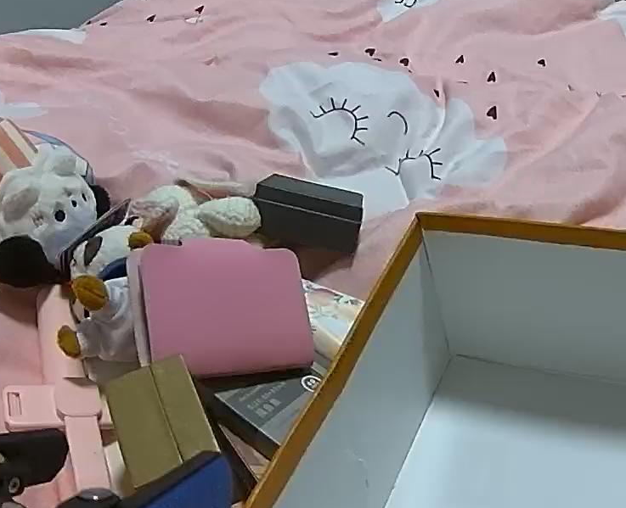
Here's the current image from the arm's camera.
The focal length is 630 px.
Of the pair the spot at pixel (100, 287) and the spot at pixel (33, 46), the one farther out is the spot at pixel (33, 46).
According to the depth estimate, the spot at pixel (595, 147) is 46.2 cm from the camera.
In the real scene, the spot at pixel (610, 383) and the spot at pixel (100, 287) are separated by 30.1 cm, point to point.
